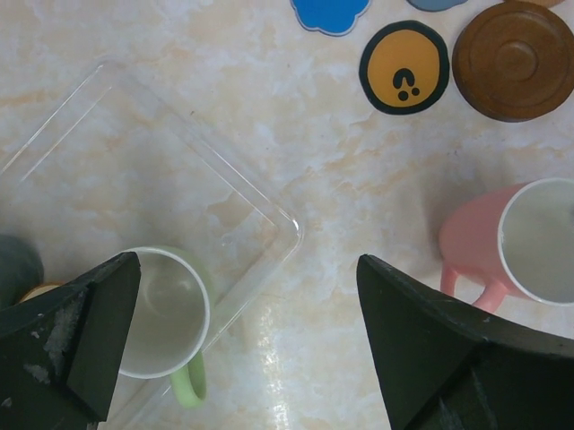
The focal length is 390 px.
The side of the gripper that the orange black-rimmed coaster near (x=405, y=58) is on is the right.
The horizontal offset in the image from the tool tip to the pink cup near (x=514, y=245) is 0.223 m to the right.
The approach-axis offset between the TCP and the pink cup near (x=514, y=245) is 0.104 m.
